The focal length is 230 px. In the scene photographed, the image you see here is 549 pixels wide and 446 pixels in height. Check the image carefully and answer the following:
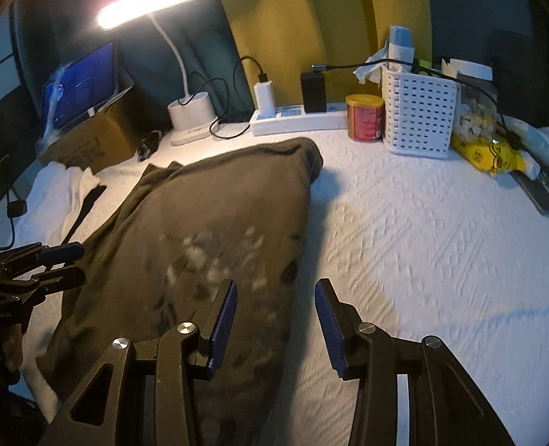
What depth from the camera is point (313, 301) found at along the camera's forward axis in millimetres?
161

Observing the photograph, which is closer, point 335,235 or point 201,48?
point 335,235

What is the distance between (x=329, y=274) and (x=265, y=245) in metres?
0.055

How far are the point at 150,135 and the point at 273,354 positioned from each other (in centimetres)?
48.2

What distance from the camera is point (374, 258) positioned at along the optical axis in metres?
0.175

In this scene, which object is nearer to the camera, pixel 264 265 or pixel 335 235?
pixel 264 265

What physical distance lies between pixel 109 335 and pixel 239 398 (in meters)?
0.126

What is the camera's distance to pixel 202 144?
0.394m

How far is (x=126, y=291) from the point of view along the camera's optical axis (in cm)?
17.1

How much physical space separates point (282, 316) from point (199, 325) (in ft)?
0.242

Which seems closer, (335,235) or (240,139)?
(335,235)

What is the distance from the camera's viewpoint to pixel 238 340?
0.133m

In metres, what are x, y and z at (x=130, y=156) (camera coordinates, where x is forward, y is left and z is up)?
(0.423, 0.319, 0.148)

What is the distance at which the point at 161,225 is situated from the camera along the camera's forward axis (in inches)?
8.54

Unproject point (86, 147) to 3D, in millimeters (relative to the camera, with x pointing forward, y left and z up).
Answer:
(359, 412, 165)

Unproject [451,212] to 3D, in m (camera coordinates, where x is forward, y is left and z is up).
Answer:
(0.186, -0.183, 0.011)

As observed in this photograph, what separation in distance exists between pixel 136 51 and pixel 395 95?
494mm

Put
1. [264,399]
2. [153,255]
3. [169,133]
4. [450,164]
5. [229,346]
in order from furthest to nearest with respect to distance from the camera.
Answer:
[169,133] → [450,164] → [153,255] → [229,346] → [264,399]

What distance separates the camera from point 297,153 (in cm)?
24.2

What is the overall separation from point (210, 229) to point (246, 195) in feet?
0.160

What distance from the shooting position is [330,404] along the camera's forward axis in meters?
0.107

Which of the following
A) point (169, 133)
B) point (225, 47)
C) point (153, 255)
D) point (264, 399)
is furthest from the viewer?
point (169, 133)

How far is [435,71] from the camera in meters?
0.209
